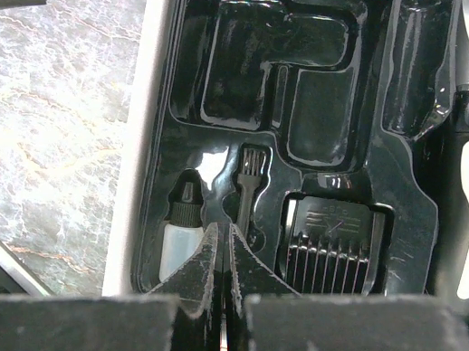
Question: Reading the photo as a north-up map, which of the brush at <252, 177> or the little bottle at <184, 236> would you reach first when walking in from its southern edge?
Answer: the little bottle

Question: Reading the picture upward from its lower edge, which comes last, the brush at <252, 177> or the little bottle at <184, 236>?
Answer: the brush

